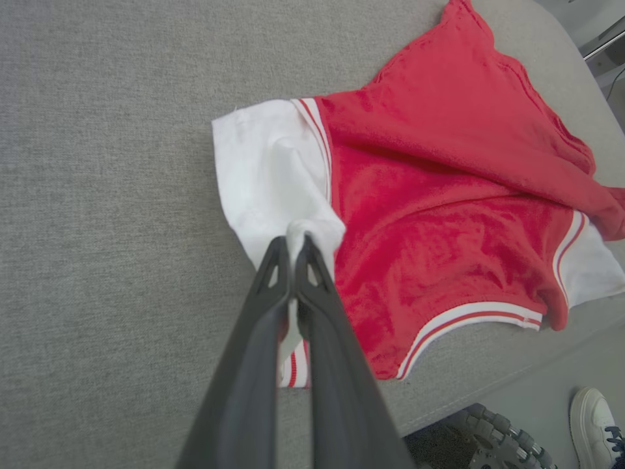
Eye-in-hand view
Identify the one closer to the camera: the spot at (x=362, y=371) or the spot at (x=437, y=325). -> The spot at (x=362, y=371) is closest.
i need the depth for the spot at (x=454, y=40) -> I'd say 12.2 inches.
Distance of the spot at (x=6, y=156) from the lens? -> Roughly 5.2 inches from the viewpoint.
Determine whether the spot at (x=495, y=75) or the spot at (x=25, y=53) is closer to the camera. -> The spot at (x=25, y=53) is closest.
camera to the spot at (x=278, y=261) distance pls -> 3.6 inches from the camera.
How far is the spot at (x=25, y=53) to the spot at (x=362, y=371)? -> Around 8.5 inches, point to point.
